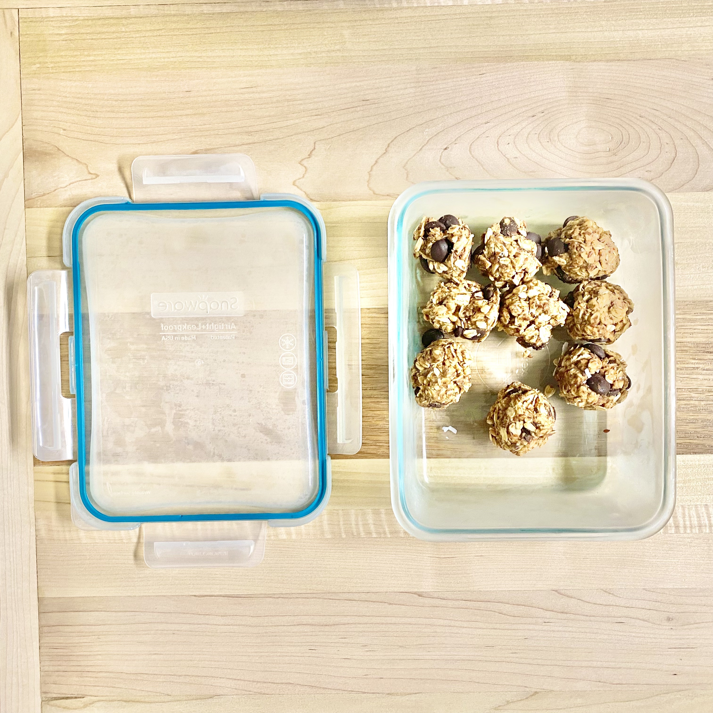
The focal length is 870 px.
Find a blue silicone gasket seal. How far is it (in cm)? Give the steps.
Position in the image: (317, 376)
Opposite edges: (192, 205), (214, 518)
Apparent size = sqrt((214 - 192)**2 + (518 - 205)**2) = 314 px
Actual size ~ 20.0 cm
Distance from the camera = focal length * actual size / apparent size = 870 * 20.0 / 314 = 55.4 cm
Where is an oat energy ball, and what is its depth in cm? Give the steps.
Position in the image: (592, 377)
Opposite edges: (555, 363), (628, 390)
Apparent size = sqrt((628 - 555)**2 + (390 - 363)**2) = 78 px
Actual size ~ 4.8 cm
Distance from the camera = focal length * actual size / apparent size = 870 * 4.8 / 78 = 53.5 cm
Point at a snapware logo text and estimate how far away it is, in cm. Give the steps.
Position in the image: (197, 304)
Opposite edges: (151, 304), (244, 304)
Apparent size = 244 - 151 = 93 px
Actual size ~ 5.9 cm
Distance from the camera = focal length * actual size / apparent size = 870 * 5.9 / 93 = 55.2 cm
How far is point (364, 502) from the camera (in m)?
0.56
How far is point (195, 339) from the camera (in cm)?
55.7
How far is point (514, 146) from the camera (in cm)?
55.2
